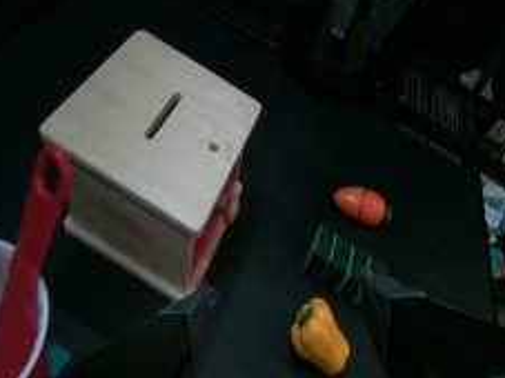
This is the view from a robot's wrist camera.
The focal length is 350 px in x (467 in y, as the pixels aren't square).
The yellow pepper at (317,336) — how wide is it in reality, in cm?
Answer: 5.0 cm
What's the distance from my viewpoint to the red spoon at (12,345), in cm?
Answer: 23.5 cm
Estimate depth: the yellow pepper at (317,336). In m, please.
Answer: 0.359 m
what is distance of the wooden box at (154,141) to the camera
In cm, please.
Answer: 33.1 cm
